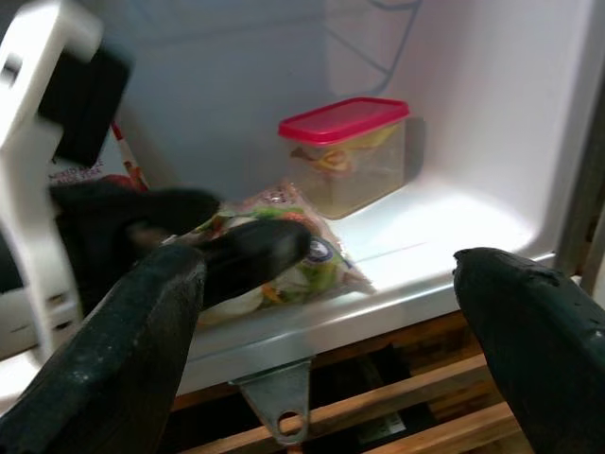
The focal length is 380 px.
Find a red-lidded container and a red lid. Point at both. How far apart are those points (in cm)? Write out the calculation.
Red-lidded container: at (347, 142), depth ≈ 29.4 cm
Red lid: at (335, 123), depth ≈ 29.5 cm
Gap in the image plane ≈ 1.7 cm
Depth gap = 29.5 - 29.4 = 0.1 cm
Total distance = sqrt(gap in the image plane^2 + depth gap^2) = sqrt(1.7^2 + 0.1^2) = 1.7 cm
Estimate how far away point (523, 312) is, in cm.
7.3
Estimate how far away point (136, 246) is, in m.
0.14
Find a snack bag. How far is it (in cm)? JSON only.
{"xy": [324, 276], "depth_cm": 22.9}
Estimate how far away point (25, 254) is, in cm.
10.9
